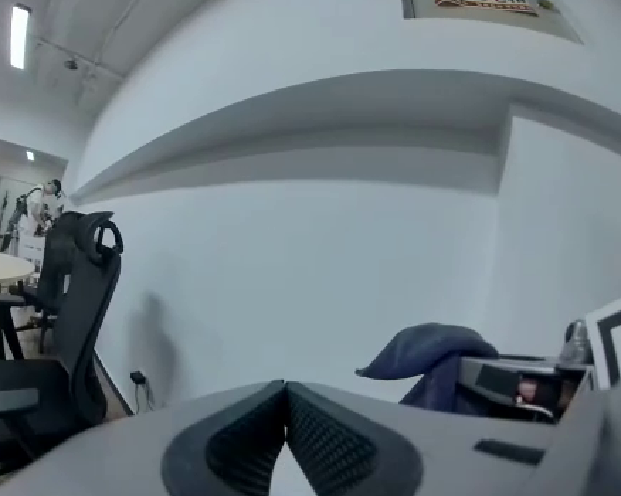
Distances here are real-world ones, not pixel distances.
pixel (292,301) ↔ pixel (271,159) distance ... 43.3 cm
line length pixel (272,228) to pixel (90,353) ... 69.7 cm
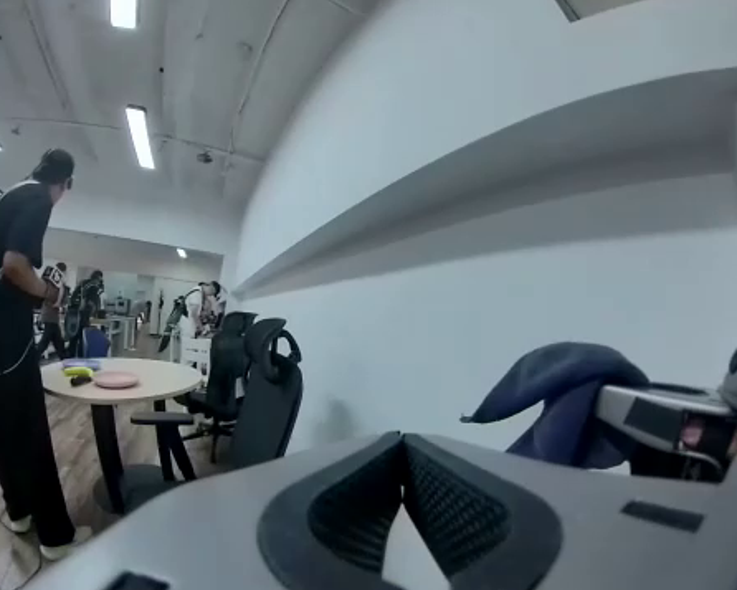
pixel (417,228) ↔ pixel (427,518) distance ... 67.5 cm
line length pixel (270,243) to pixel (410,113) ... 120.8 cm
